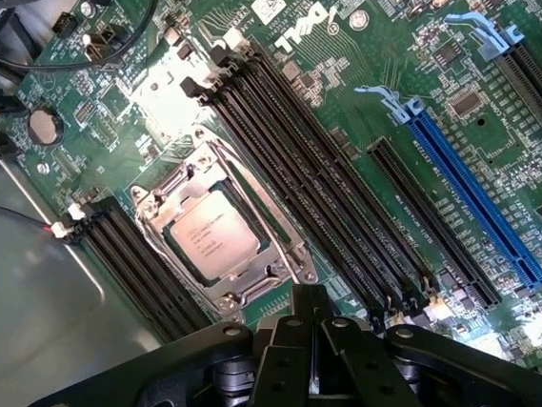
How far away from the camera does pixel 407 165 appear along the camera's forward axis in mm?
168

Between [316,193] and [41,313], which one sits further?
[41,313]

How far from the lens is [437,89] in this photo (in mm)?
156

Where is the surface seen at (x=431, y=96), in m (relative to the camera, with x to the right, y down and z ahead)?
(0.069, -0.045, 0.157)

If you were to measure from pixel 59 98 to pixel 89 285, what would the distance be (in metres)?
0.115

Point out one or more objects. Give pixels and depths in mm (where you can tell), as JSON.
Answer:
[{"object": "green motherboard", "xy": [352, 91]}, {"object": "cpu", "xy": [219, 236], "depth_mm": 201}]

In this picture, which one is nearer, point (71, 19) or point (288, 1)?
point (288, 1)

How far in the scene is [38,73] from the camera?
0.717 ft

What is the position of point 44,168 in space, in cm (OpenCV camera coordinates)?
(-14.2, -2.2, 23.5)

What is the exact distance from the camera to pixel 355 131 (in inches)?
6.74

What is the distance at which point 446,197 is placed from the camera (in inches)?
6.56

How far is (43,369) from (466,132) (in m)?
0.234

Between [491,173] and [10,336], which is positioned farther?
[10,336]

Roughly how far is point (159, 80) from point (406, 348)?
0.169 metres

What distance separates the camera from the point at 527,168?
0.503ft

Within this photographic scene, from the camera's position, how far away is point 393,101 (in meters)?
0.148

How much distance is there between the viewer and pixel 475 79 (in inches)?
5.92

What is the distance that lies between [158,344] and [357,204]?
0.166 m
